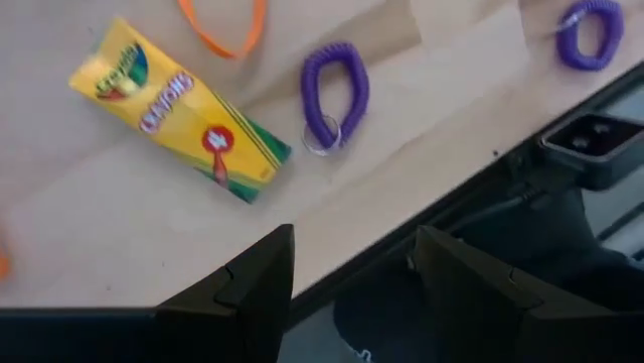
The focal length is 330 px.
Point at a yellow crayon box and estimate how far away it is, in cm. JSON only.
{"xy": [128, 77], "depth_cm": 13.8}
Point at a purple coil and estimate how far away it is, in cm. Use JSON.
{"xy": [338, 51], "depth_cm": 17.2}
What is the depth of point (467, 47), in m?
0.198
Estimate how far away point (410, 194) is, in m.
0.223
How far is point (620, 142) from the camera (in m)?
0.197
